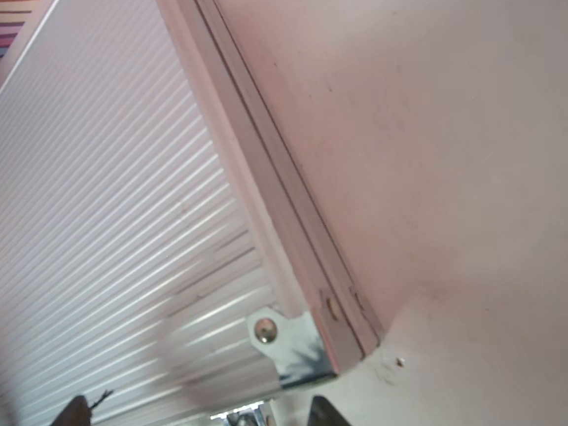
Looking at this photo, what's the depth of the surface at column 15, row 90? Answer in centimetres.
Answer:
I'd say 18.2 centimetres.
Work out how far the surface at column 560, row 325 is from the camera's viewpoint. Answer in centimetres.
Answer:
I'd estimate 12.7 centimetres.
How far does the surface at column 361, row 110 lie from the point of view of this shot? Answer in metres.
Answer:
Somewhere near 0.161 metres.
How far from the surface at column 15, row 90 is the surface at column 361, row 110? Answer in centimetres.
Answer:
About 20.7 centimetres.
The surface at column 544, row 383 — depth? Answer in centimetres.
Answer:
12.6 centimetres from the camera.
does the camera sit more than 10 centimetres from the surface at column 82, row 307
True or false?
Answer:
true
